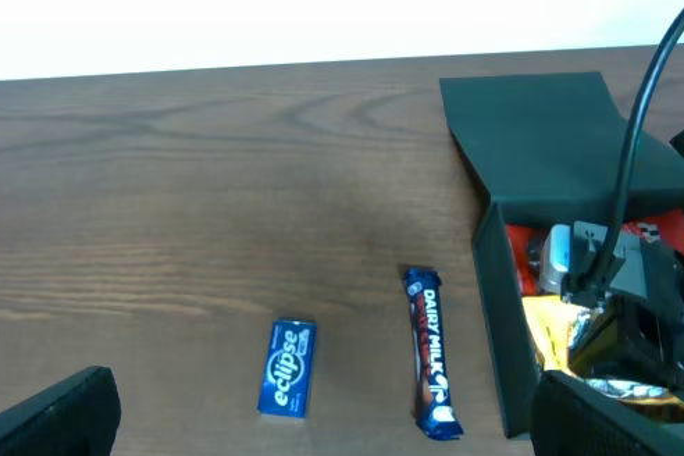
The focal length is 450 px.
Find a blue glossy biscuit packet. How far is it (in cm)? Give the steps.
Position in the image: (435, 419)
Endpoints: (415, 268), (441, 440)
Size in pixels = sqrt((441 - 415)**2 + (440 - 268)**2) = 174 px
Real size ~ 14.6 cm
Distance = focal length * real size / size in pixels = 450 * 14.6 / 174 = 37.8 cm
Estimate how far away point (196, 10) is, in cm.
55.8
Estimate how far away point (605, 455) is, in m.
0.072
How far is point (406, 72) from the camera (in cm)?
58.4
